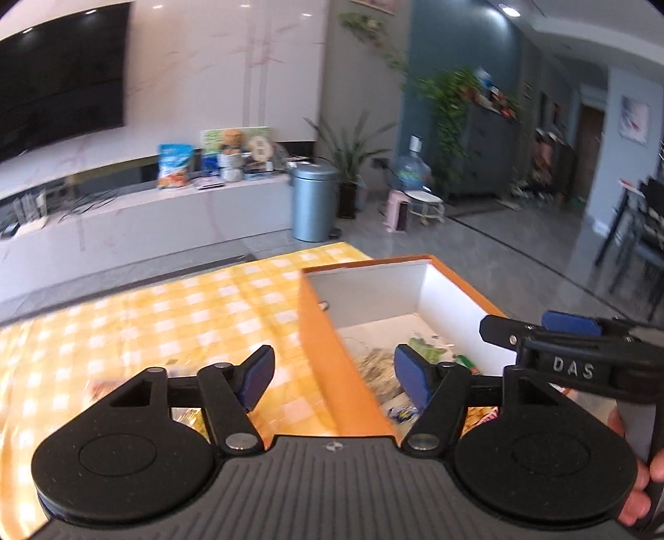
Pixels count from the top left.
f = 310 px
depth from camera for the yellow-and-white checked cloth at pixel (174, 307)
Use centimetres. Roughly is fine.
about 45 centimetres
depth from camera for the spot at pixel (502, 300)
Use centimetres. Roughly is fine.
about 131 centimetres
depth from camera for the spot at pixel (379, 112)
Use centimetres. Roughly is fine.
about 200 centimetres
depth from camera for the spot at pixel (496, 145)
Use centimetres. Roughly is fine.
about 251 centimetres
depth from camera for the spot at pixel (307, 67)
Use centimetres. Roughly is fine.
about 156 centimetres
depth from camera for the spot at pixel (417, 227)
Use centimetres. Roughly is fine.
about 200 centimetres
